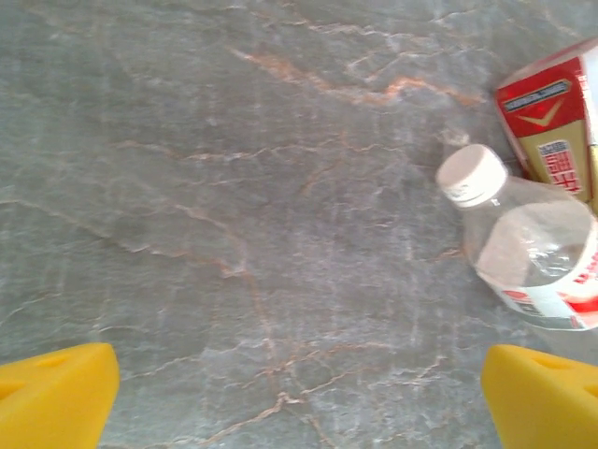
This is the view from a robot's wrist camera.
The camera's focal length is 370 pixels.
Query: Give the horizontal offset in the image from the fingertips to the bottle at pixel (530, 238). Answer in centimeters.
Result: Right 12.1cm
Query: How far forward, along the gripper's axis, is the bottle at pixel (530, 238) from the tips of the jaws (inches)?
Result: 4.0in
